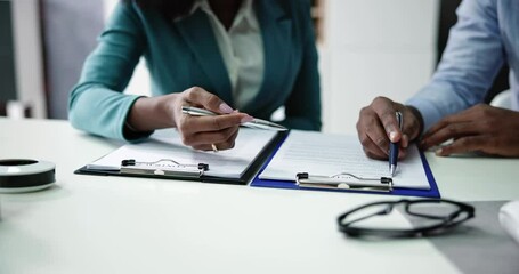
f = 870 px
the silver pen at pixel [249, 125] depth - 45.9 in.
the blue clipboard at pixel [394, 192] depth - 40.9 in.
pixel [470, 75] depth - 61.3 in.
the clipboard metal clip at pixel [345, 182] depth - 41.7 in.
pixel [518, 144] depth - 48.8 in.
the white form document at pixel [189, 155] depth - 46.3 in.
